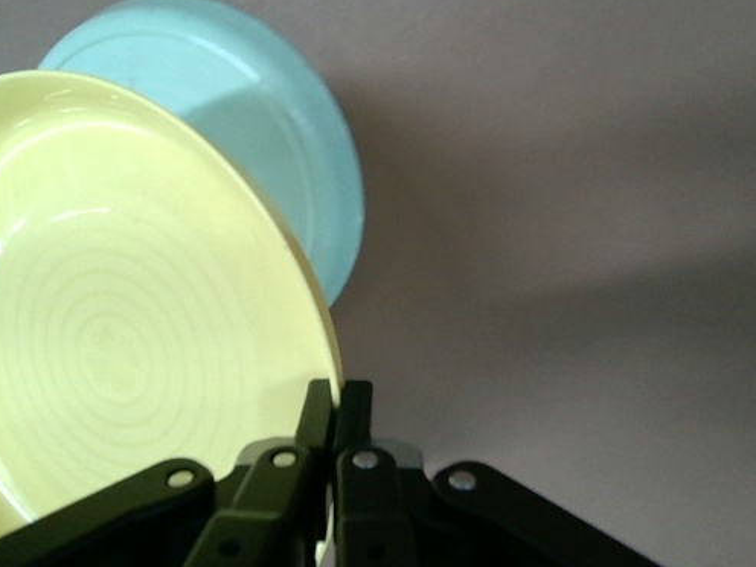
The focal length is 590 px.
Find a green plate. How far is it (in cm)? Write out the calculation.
Pixel: (233, 127)
Edges: (108, 9), (363, 218)
Apparent size = sqrt((363 - 108)^2 + (218 - 9)^2) = 330 px
Actual size ≈ 14.8 cm
Distance from the camera = focal length * actual size / apparent size = 590 * 14.8 / 330 = 26.5 cm
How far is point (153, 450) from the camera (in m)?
0.20
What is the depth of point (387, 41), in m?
0.24
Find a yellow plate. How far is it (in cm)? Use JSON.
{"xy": [89, 307], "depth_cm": 19.9}
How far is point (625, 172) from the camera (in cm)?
23.1
